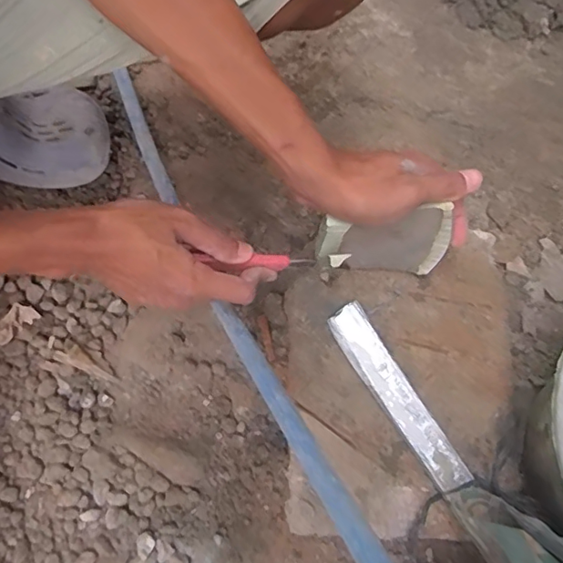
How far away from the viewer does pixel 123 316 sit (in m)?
0.562

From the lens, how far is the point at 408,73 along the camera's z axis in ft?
2.113

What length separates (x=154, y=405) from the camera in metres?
0.546

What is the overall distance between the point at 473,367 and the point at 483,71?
1.295 ft

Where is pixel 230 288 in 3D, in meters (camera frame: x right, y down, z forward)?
(-0.040, 0.005, 0.415)

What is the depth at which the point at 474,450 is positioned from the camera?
1.498ft

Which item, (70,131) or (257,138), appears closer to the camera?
(257,138)

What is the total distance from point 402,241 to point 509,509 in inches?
8.69

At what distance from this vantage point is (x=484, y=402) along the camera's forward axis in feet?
1.530

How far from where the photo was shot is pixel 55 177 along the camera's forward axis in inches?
22.82

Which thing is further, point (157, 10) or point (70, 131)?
point (70, 131)

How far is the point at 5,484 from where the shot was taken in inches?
20.71

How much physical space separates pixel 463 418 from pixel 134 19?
404mm

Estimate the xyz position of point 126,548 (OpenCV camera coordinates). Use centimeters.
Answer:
(-15.2, 26.1, 51.0)

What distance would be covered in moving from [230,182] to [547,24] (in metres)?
0.464

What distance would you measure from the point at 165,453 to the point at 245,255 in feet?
0.730

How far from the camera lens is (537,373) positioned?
1.706 feet

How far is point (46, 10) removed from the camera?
0.365m

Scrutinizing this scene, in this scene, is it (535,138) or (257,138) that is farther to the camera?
(535,138)

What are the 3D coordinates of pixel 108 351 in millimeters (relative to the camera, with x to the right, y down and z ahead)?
(-184, 74, 557)

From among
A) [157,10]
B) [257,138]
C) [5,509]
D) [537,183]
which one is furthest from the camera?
[537,183]

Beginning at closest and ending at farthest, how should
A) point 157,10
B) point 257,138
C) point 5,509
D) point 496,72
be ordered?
1. point 157,10
2. point 257,138
3. point 5,509
4. point 496,72

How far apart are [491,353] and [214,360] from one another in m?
0.271
